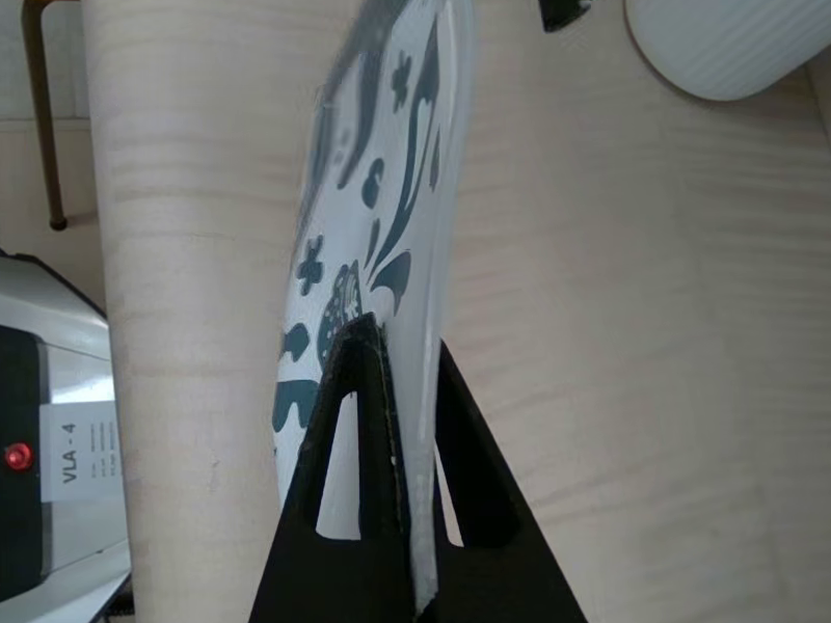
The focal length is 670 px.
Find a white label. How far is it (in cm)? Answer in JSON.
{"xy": [78, 427], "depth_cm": 74.0}
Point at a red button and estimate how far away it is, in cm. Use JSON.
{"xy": [18, 458], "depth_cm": 71.8}
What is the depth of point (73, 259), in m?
1.081
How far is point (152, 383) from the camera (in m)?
0.235
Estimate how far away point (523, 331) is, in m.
0.275
